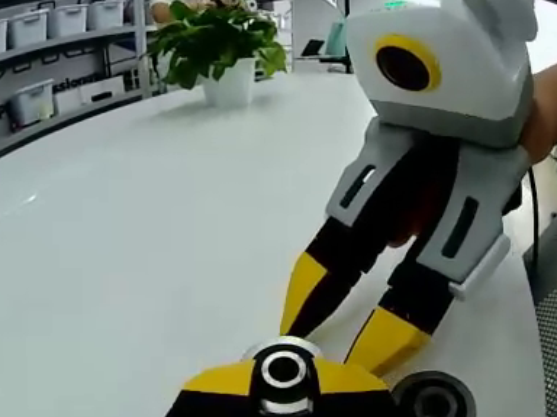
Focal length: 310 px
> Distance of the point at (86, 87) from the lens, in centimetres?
Maybe 201.6 cm.
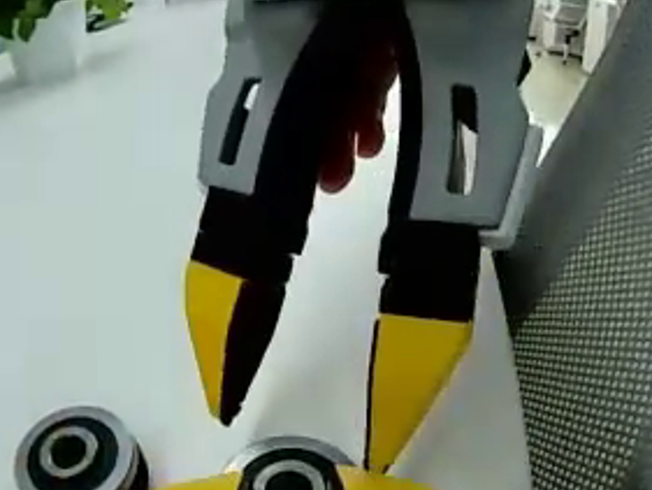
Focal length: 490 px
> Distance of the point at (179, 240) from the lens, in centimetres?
Maybe 26.2 cm.
